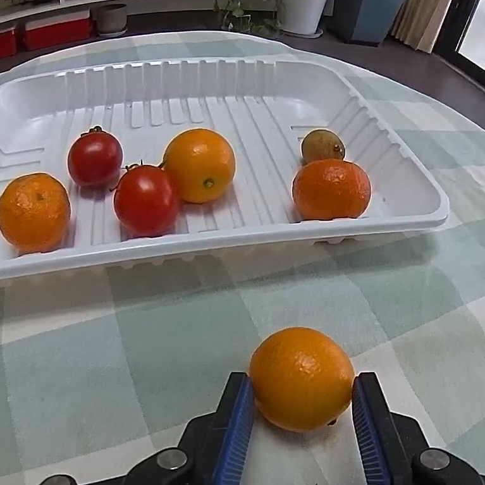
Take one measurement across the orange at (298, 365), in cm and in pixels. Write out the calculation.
Real span ≈ 3.5 cm
Edges: (290, 327), (314, 430)
Apparent span = √((314 - 290)² + (430 - 327)²) = 106 px
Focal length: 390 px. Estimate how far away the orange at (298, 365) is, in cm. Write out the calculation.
Distance = focal length · real span / apparent span = 390 · 3.5 / 106 = 12.9 cm
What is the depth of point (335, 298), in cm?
18.4
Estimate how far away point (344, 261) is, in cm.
20.0
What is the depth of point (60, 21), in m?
1.33
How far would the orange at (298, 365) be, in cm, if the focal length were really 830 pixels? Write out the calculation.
Distance = focal length · real span / apparent span = 830 · 3.5 / 106 = 27.4 cm
